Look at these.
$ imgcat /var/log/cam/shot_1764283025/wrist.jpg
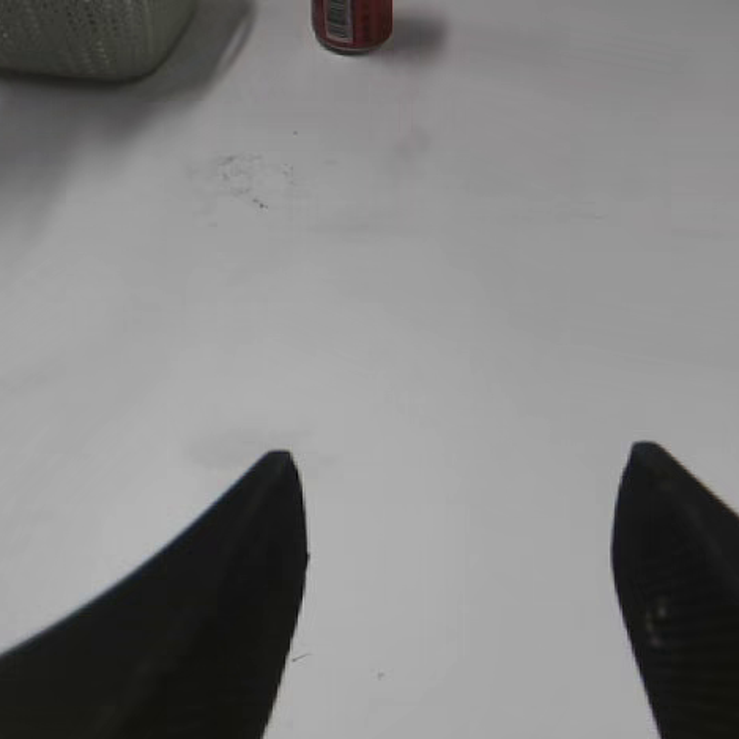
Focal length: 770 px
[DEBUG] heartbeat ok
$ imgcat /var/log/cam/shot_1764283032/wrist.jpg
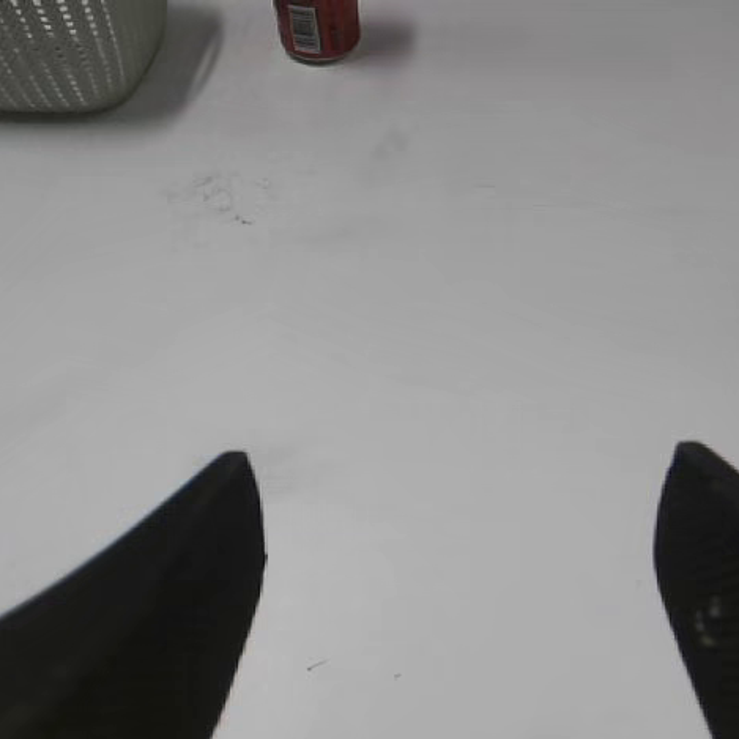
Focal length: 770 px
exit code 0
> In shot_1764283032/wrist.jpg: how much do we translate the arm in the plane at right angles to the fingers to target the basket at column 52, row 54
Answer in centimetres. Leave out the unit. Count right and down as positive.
[-22.5, -4.3]
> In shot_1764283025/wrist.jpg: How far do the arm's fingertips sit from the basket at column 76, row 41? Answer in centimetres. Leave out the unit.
44.6
